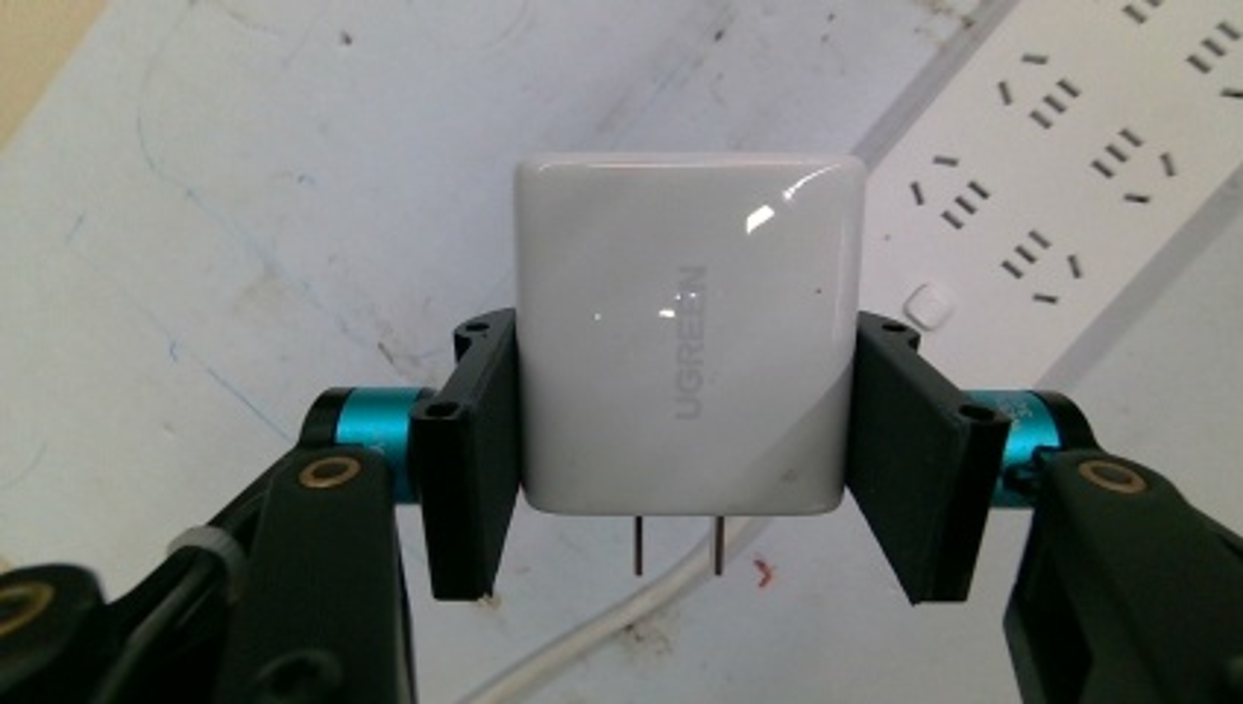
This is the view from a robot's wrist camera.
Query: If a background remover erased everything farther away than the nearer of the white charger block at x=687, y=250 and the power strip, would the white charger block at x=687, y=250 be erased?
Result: no
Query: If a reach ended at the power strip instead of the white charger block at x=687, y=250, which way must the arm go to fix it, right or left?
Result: left
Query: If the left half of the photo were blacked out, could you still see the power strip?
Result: yes
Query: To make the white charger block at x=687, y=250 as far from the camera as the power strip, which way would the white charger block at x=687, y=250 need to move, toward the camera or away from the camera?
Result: away from the camera
